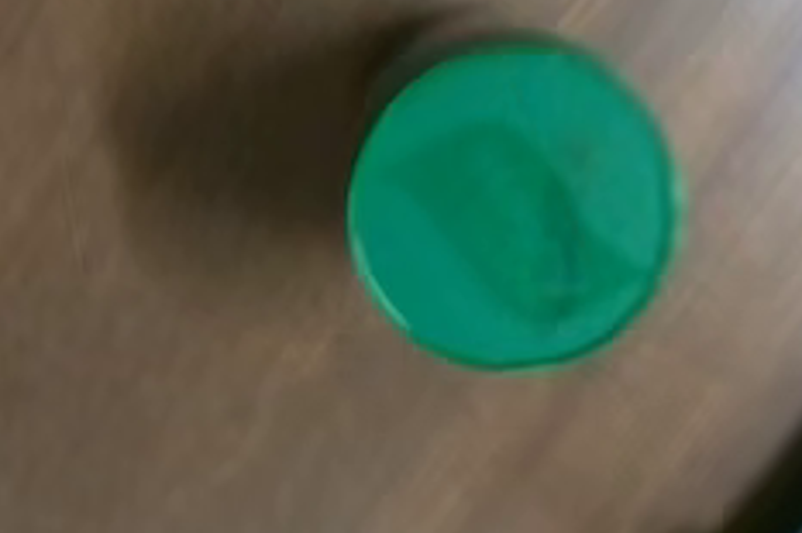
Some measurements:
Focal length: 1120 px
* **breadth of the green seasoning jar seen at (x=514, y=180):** 0.065 m
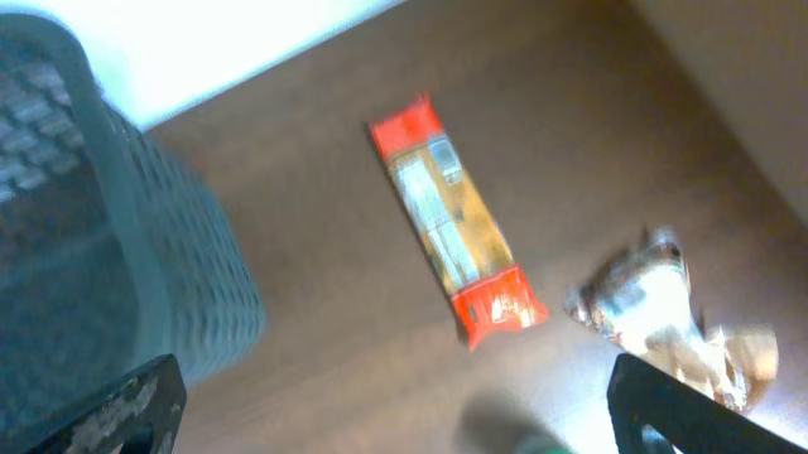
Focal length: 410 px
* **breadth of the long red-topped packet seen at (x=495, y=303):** 0.085 m
